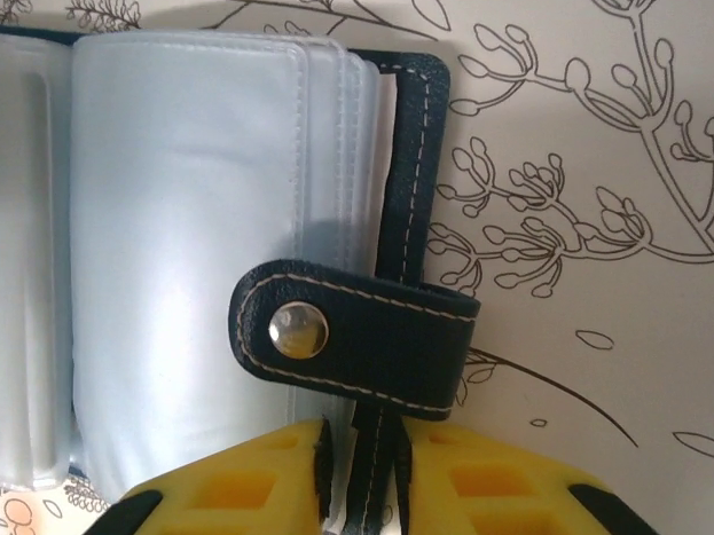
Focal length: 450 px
Given 38 millimetres, is the surface at 425,111 nearer the camera than that?
No.
From the camera, how far is the surface at 543,84? Answer in millimetres. A rough figure will do. Write numbers in words.
Eighty millimetres.
please estimate depth for the surface at 408,274
Answer in millimetres. A rough figure will do. Write numbers in words.
Eighty-four millimetres.
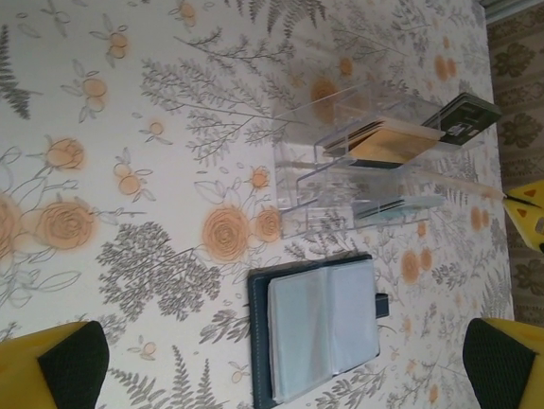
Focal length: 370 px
Given 700 millimetres, is the surface at 293,323 nearer the camera than that?
Yes.
From the camera, how far is the surface at 166,356? Answer in millimetres. A rough figure will do. Write numbers in words.
Two hundred thirty-six millimetres.
please estimate depth for the surface at 368,328
Answer in millimetres. A rough figure will do. Write numbers in words.
Three hundred forty-nine millimetres.
